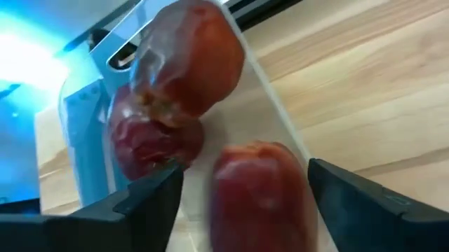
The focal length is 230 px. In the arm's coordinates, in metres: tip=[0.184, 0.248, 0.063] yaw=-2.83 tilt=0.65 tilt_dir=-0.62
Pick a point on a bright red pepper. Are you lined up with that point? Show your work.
Bright red pepper: at (149, 143)
Going straight down, the gripper lands at: (279, 166)
Gap right in the image ≈ -0.076 m
Gap up in the image ≈ 0.015 m
Image right, in the arm's axes = (cos(yaw), sin(yaw)) = (cos(-2.83), sin(-2.83)) = (-0.952, -0.307)
Image up, in the arm's axes = (-sin(yaw), cos(yaw)) = (0.307, -0.952)
Move = gap right × image right + gap up × image up = -0.076 × (-0.952, -0.307) + 0.015 × (0.307, -0.952) = (0.077, 0.009) m
Target = tip + move = (0.184, 0.248) + (0.077, 0.009) = (0.261, 0.257) m
Length of the move = √(0.077² + 0.009²) = 0.078 m
Lined up (within 0.02 m)? 0.078 ≥ 0.02, so no
